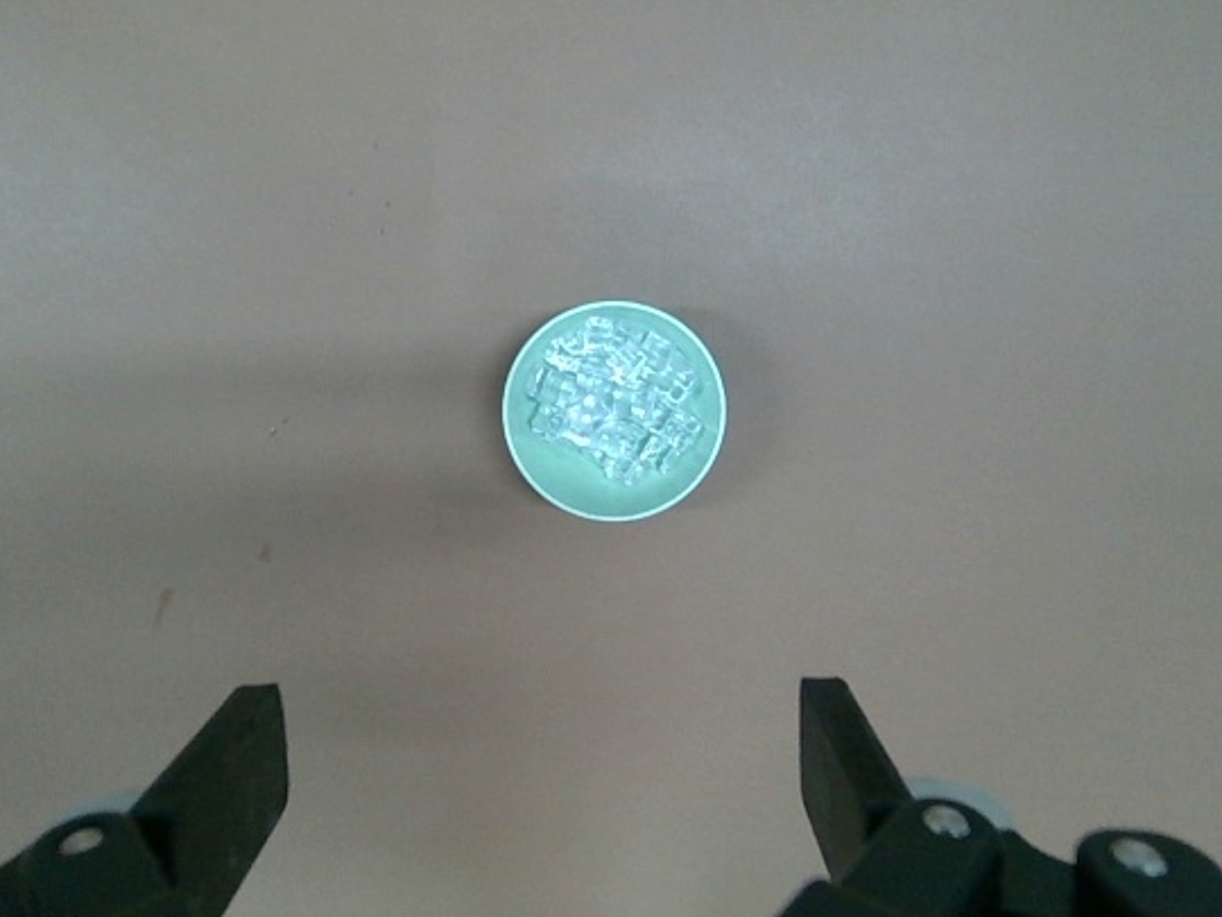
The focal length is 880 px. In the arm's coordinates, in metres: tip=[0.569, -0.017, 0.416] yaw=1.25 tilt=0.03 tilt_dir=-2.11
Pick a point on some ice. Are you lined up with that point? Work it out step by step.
Ice: pixel (616, 408)
Where the gripper would land: (597, 403)
Offset right in the picture ≈ 0.013 m
Offset up in the picture ≈ -0.003 m
Picture right, in the arm's axes = (cos(yaw), sin(yaw)) = (cos(1.25), sin(1.25)) = (0.315, 0.949)
Picture up, in the arm's axes = (-sin(yaw), cos(yaw)) = (-0.949, 0.315)
Move = offset right × picture right + offset up × picture up = 0.013 × (0.315, 0.949) + (-0.003) × (-0.949, 0.315) = (0.007, 0.011) m
Goal = tip + move = (0.569, -0.017) + (0.007, 0.011) = (0.576, -0.006) m
Length of the move = √(0.007² + 0.011²) = 0.013 m
Lined up (within 0.02 m)? 0.013 < 0.02, so yes
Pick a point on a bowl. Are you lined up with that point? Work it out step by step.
Bowl: pixel (521, 449)
Where the gripper would land: (597, 403)
Offset right in the picture ≈ -0.046 m
Offset up in the picture ≈ -0.026 m
Picture right, in the arm's axes = (cos(yaw), sin(yaw)) = (cos(1.25), sin(1.25)) = (0.315, 0.949)
Picture up, in the arm's axes = (-sin(yaw), cos(yaw)) = (-0.949, 0.315)
Move = offset right × picture right + offset up × picture up = -0.046 × (0.315, 0.949) + (-0.026) × (-0.949, 0.315) = (0.010, -0.052) m
Goal = tip + move = (0.569, -0.017) + (0.010, -0.052) = (0.579, -0.069) m
Length of the move = √(0.010² + (-0.052)²) = 0.053 m
Lined up (within 0.02 m)? 0.053 ≥ 0.02, so no
